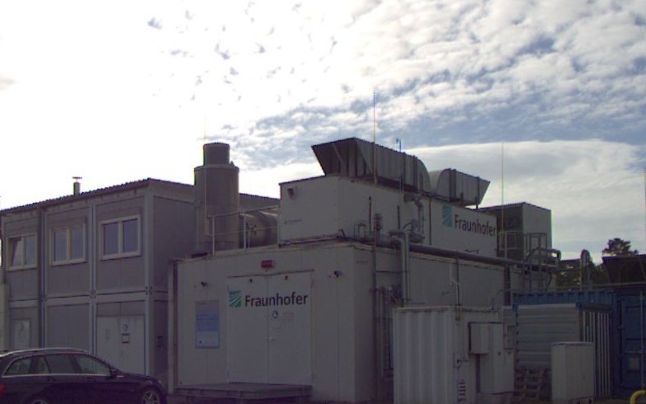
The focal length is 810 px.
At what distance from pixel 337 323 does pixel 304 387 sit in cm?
170

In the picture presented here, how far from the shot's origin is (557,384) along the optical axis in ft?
56.2

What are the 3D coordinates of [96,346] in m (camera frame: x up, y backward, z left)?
(-3.99, -22.80, 6.56)

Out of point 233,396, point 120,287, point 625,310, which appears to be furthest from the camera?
point 120,287

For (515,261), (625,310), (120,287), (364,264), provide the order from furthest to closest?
(515,261)
(120,287)
(625,310)
(364,264)

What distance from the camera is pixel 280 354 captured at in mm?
19074

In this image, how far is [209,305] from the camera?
20.6 m

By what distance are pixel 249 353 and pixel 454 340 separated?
5.14 m

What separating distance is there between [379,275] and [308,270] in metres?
1.70

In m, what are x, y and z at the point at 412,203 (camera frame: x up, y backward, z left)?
(-0.06, -22.01, -2.25)

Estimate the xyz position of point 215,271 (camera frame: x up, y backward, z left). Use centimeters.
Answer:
(-167, -2053, 272)

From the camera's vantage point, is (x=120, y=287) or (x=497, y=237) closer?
(x=120, y=287)

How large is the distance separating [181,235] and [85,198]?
3.20m

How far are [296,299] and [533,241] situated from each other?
32.3ft

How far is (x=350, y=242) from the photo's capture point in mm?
18494

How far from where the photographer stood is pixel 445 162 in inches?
954

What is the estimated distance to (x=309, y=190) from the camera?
1919 cm

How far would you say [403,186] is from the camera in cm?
2155

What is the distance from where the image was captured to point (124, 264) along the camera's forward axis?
22.5 metres

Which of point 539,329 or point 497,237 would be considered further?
point 497,237

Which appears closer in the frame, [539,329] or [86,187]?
[539,329]

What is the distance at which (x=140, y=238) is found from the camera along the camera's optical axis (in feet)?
72.6

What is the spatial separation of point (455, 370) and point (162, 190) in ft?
32.5
